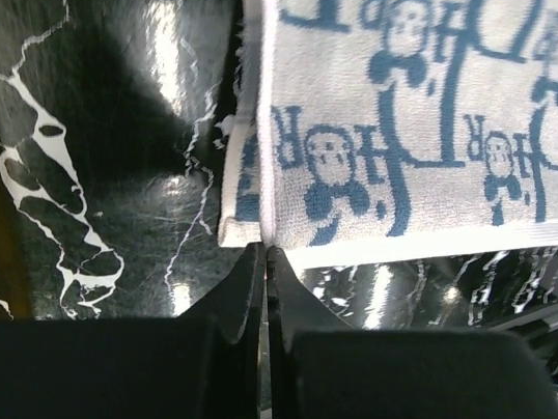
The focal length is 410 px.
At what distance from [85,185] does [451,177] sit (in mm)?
157

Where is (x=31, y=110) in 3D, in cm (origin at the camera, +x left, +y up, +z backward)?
(8.4, 3.4, -13.4)

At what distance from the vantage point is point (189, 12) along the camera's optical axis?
140 millimetres

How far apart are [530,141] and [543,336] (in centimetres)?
30.6

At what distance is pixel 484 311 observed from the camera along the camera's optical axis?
345 millimetres

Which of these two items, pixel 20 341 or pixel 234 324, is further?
pixel 234 324

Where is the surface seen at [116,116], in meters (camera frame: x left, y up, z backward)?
(0.060, 0.034, -0.147)

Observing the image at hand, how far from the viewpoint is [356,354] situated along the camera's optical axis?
33 millimetres

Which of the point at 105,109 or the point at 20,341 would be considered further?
the point at 105,109

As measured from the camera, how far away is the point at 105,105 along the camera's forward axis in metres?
0.143

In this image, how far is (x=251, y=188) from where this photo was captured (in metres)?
0.172

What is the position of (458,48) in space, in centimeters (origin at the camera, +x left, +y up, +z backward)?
(-7.7, 7.0, -17.3)

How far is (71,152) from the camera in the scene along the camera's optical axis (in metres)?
0.146

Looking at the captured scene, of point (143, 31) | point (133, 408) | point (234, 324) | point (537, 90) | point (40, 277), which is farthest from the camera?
point (537, 90)

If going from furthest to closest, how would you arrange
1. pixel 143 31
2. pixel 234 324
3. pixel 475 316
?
pixel 475 316
pixel 143 31
pixel 234 324

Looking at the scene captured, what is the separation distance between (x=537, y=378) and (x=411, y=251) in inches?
6.15

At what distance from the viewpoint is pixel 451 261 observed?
28.6cm

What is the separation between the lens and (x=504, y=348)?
3.4cm

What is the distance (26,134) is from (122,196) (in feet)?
0.134

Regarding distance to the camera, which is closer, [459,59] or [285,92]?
[285,92]

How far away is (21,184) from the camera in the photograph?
0.144m

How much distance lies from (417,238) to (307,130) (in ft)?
0.233

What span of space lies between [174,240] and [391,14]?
131 millimetres
